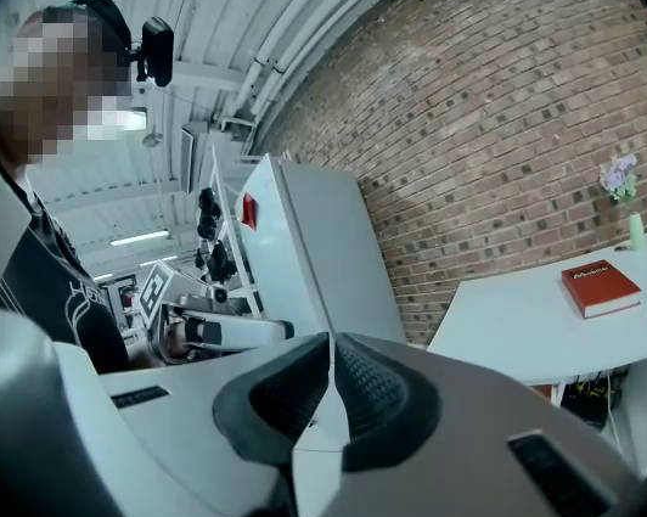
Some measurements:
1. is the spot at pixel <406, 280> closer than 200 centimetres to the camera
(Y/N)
Y.
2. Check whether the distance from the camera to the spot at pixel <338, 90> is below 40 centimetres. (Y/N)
N.
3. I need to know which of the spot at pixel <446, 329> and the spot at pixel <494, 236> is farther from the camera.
spot at pixel <494, 236>
